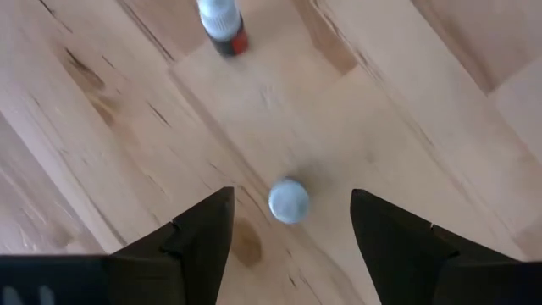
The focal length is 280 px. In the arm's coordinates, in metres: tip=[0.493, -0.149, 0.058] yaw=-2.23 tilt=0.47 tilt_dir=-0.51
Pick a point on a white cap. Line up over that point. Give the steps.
White cap: at (289, 196)
Where the gripper would land: (298, 202)
Error right in the picture ≈ -0.004 m
Error up in the picture ≈ 0.003 m
Picture right, in the arm's axes = (cos(yaw), sin(yaw)) = (cos(-2.23), sin(-2.23)) = (-0.612, -0.790)
Picture up, in the arm's axes = (-sin(yaw), cos(yaw)) = (0.790, -0.612)
Move = error right × picture right + error up × picture up = -0.004 × (-0.612, -0.790) + 0.003 × (0.790, -0.612) = (0.005, 0.001) m
Goal = tip + move = (0.493, -0.149) + (0.005, 0.001) = (0.498, -0.148) m
Distance to move = √(0.005² + 0.001²) = 0.005 m
Lined up already (within 0.02 m)? 0.005 < 0.02, so yes
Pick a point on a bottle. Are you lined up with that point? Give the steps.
Bottle: at (221, 17)
Where the gripper would land: (298, 202)
Error right in the picture ≈ -0.031 m
Error up in the picture ≈ 0.080 m
Picture right, in the arm's axes = (cos(yaw), sin(yaw)) = (cos(-2.23), sin(-2.23)) = (-0.612, -0.790)
Picture up, in the arm's axes = (-sin(yaw), cos(yaw)) = (0.790, -0.612)
Move = error right × picture right + error up × picture up = -0.031 × (-0.612, -0.790) + 0.080 × (0.790, -0.612) = (0.082, -0.024) m
Goal = tip + move = (0.493, -0.149) + (0.082, -0.024) = (0.575, -0.173) m
Distance to move = √(0.082² + (-0.024)²) = 0.085 m
Lined up (within 0.02 m)? 0.085 ≥ 0.02, so no
